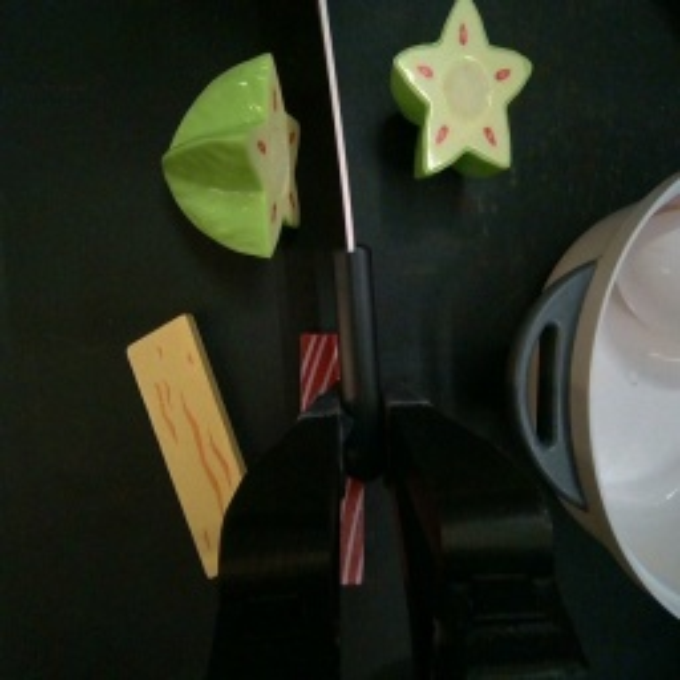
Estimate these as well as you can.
What's the camera's distance to the spot at pixel (x=227, y=158) in inches? Reply in plain English.
About 5.2 inches from the camera.

What distance is there between the spot at pixel (x=431, y=126) and the spot at pixel (x=482, y=559) in inches? Reply in plain English.
roughly 4.3 inches

If I'm looking through this camera, how far away is the spot at pixel (x=482, y=559) in inches? Reply in plain English.
Looks like 2.8 inches.

